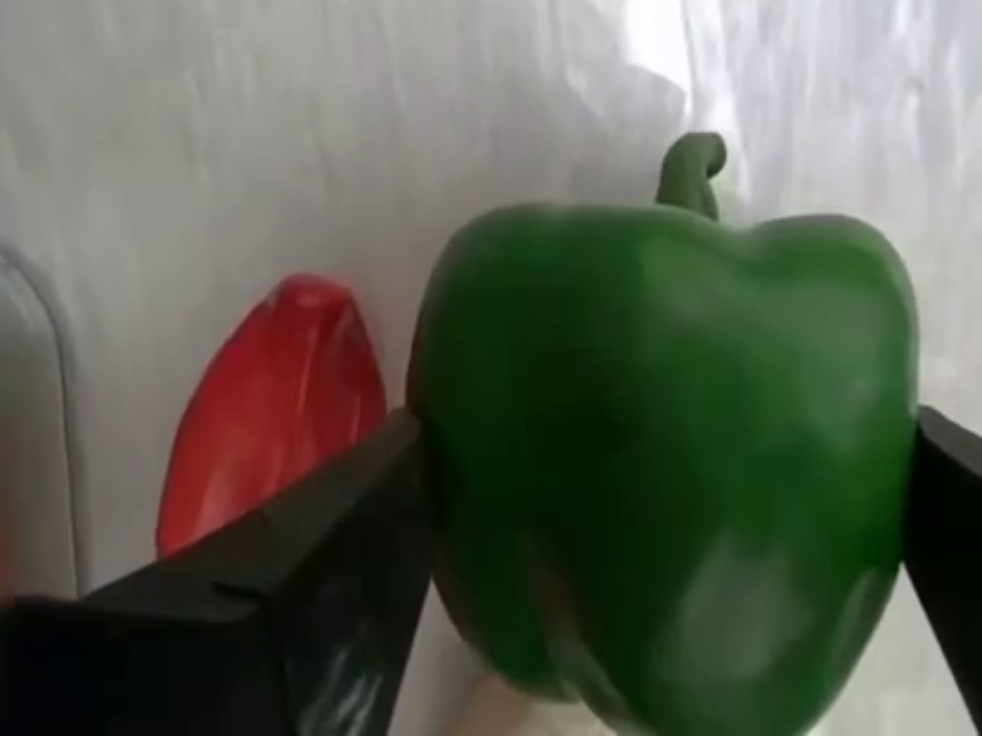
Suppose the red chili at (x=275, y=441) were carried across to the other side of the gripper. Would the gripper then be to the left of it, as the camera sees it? Yes.
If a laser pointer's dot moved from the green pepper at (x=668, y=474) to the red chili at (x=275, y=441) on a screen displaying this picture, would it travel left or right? Left.
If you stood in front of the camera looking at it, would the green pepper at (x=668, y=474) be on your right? No.
